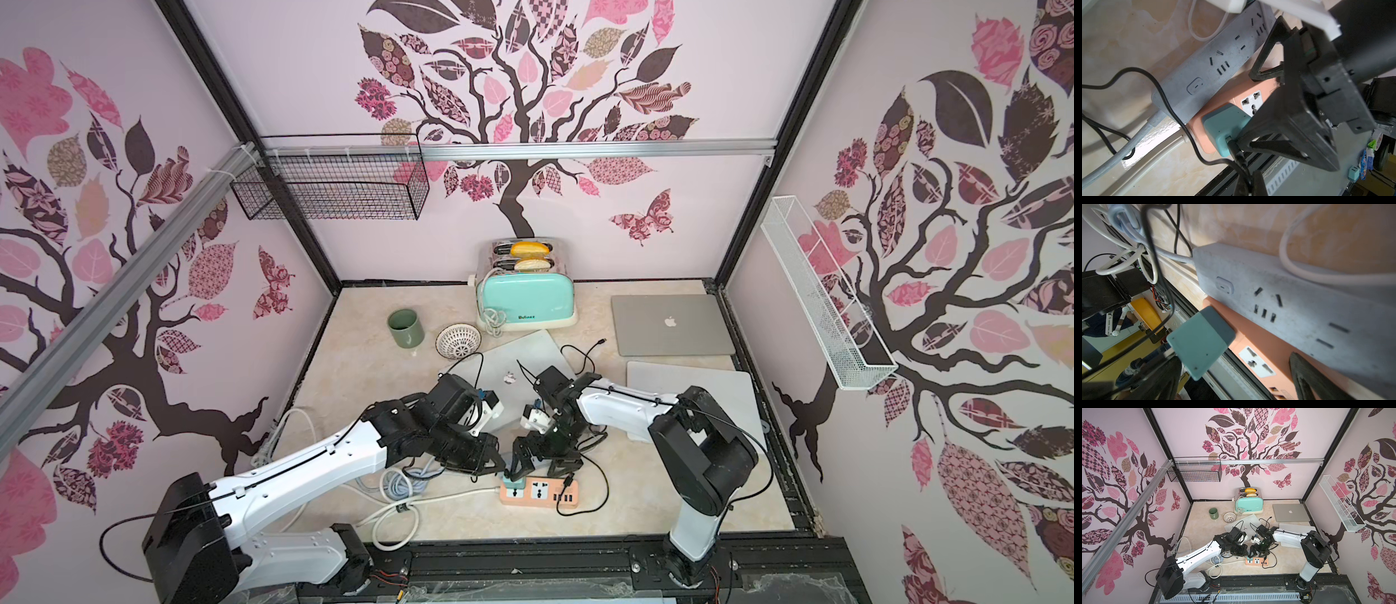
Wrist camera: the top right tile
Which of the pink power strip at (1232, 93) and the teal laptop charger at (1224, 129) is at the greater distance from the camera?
the pink power strip
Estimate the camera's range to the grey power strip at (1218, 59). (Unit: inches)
6.5 inches
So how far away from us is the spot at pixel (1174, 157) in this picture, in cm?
18.6 centimeters
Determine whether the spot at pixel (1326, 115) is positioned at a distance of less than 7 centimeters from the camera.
nope
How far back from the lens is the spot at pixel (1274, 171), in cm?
29.4 centimeters
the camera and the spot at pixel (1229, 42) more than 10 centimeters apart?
yep
